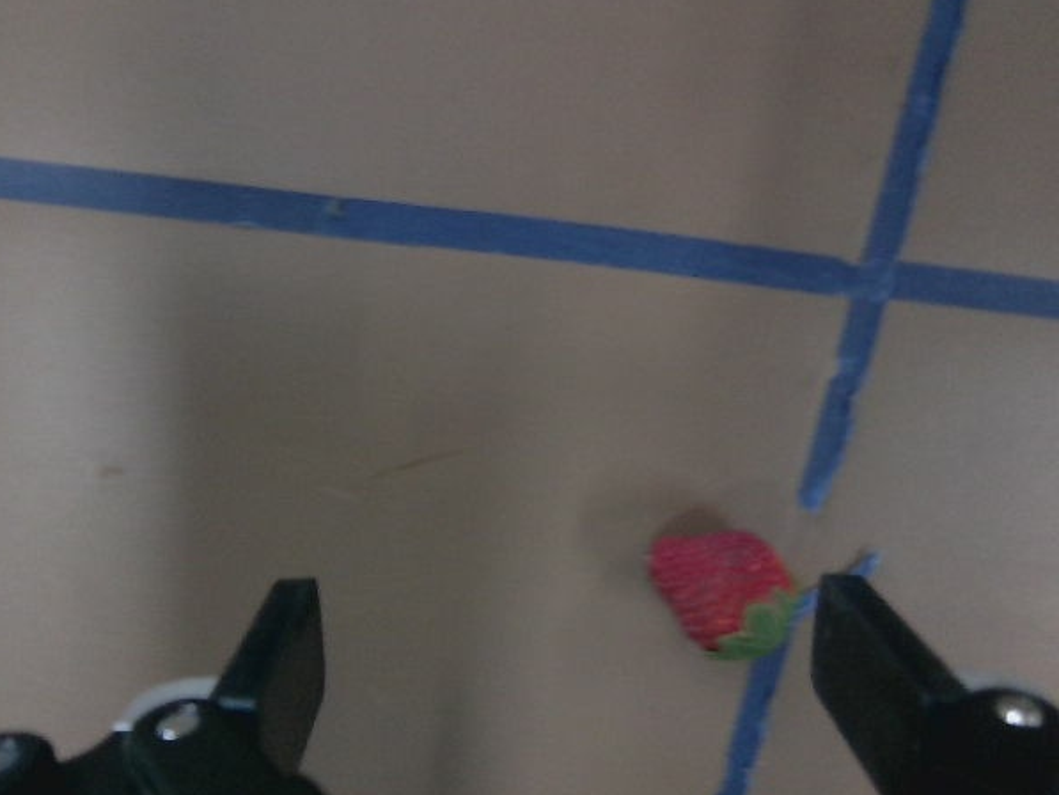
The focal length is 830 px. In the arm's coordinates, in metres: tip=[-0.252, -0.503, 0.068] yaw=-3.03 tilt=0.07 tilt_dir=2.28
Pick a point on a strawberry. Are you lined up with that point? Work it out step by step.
Strawberry: pixel (726, 582)
Where the gripper would land: (543, 479)
Error right in the picture ≈ 0.049 m
Error up in the picture ≈ -0.030 m
Picture right, in the arm's axes = (cos(yaw), sin(yaw)) = (cos(-3.03), sin(-3.03)) = (-0.994, -0.111)
Picture up, in the arm's axes = (-sin(yaw), cos(yaw)) = (0.111, -0.994)
Move = error right * picture right + error up * picture up = 0.049 * (-0.994, -0.111) + (-0.030) * (0.111, -0.994) = (-0.052, 0.024) m
Goal = tip + move = (-0.252, -0.503) + (-0.052, 0.024) = (-0.304, -0.479) m
Distance to move = sqrt((-0.052)^2 + 0.024^2) = 0.057 m
Lined up (within 0.02 m)? 0.057 >= 0.02, so no
